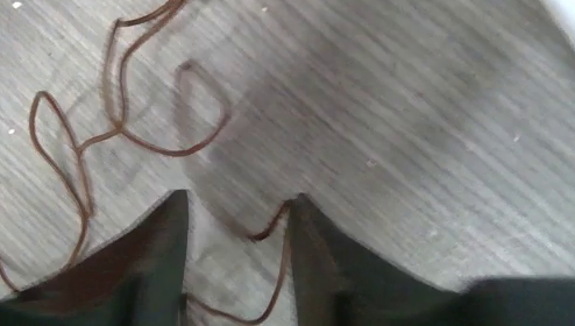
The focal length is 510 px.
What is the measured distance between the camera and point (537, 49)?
0.484ft

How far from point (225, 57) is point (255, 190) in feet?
0.147

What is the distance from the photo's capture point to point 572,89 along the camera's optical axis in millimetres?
148

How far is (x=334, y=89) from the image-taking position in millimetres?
158

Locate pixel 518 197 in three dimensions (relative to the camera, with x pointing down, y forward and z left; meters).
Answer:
(0.010, 0.157, -0.069)

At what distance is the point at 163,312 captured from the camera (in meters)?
0.101

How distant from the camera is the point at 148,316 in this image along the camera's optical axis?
86 millimetres

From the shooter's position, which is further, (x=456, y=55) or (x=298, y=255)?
(x=456, y=55)

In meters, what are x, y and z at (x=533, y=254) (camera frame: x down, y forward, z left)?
(0.028, 0.160, -0.074)

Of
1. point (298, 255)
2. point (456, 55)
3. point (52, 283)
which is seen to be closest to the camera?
point (52, 283)

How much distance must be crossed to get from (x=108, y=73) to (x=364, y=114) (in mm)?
87

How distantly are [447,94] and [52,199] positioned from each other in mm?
141

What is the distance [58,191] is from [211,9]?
8.7 centimetres

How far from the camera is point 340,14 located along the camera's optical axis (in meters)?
0.153

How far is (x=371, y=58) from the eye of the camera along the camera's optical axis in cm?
15.4

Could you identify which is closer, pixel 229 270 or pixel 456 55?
pixel 456 55

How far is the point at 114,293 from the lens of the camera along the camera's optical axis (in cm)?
7.2

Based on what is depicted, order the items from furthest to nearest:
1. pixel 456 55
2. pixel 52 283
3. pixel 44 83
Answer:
pixel 44 83
pixel 456 55
pixel 52 283

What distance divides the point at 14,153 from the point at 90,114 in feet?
0.117

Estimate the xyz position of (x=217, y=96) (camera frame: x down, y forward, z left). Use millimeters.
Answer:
(-22, 163, 23)

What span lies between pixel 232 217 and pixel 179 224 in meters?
0.046

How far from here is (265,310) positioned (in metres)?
0.176
